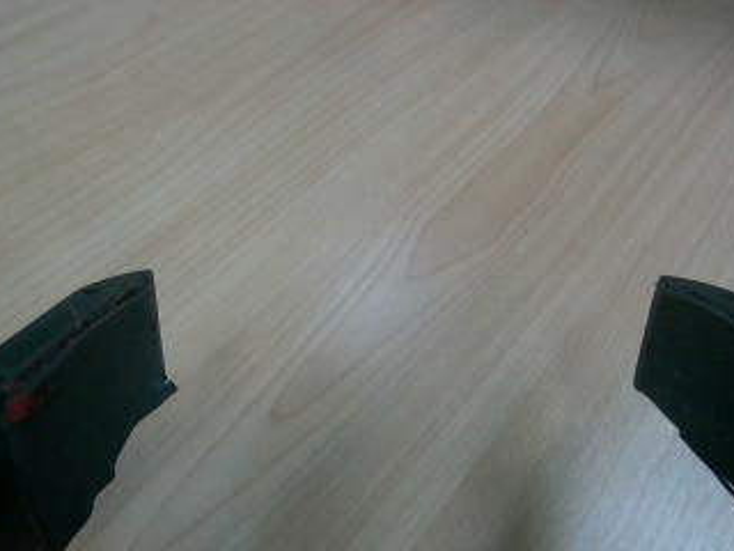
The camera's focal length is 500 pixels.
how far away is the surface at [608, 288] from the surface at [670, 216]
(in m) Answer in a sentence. It's about 0.040 metres.
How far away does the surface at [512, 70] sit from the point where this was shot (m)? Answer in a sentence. I'd say 0.225 metres.
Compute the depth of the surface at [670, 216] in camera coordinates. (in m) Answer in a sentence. The camera is 0.169 metres from the surface at [670, 216].
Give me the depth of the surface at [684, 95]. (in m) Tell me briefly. Roughly 0.208 metres from the viewpoint.
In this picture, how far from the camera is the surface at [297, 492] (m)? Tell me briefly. 0.121 metres or so.
